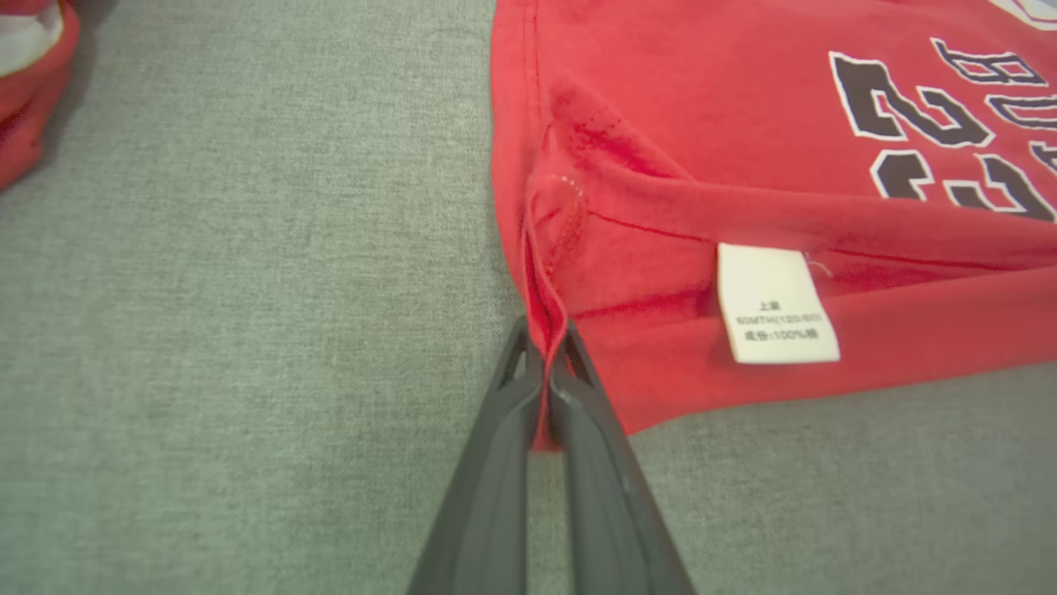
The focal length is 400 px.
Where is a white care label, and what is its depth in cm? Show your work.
Pixel: (775, 301)
Edge pixels: (720, 303), (821, 303)
Span in the image = 821 − 720 = 101 px
True span ≈ 2.8 cm
Distance = focal length × true span / span in the image = 400 × 2.8 / 101 = 11.1 cm
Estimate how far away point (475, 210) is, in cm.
12.3
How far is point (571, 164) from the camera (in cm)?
12.7
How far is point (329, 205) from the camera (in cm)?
11.7
